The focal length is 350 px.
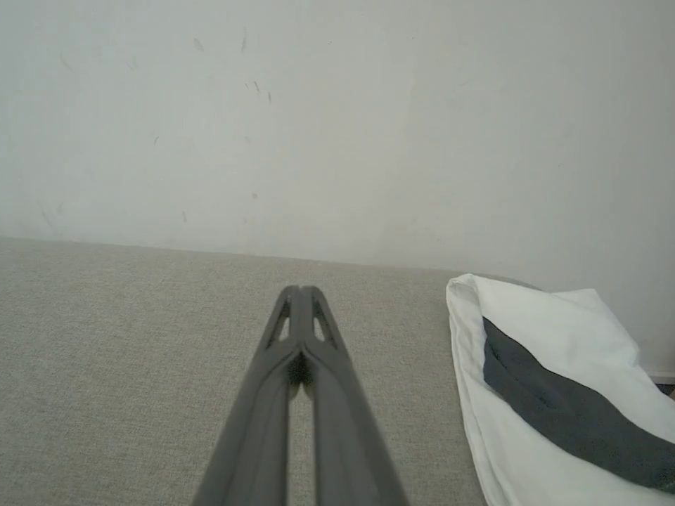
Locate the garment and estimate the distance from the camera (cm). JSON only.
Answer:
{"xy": [559, 393], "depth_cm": 26.7}

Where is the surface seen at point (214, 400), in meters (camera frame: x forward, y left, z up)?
(0.253, 0.093, -0.112)

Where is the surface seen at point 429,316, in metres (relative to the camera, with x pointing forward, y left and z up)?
(0.398, -0.101, -0.071)

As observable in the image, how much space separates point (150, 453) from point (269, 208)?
16.61 inches

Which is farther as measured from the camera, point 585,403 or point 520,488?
point 585,403

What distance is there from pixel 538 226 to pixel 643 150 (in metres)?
0.176

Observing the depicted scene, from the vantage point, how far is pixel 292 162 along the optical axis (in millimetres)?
542

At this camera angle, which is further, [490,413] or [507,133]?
[507,133]

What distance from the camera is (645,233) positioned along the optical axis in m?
0.622

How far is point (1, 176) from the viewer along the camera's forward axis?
1.754ft

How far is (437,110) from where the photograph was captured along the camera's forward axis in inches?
20.06

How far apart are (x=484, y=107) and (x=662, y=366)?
718 millimetres

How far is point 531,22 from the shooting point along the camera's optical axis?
1.498 feet

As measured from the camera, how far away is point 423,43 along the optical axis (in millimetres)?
464

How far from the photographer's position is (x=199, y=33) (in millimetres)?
443

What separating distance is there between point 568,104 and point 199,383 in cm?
58.8

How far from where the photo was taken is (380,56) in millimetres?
469
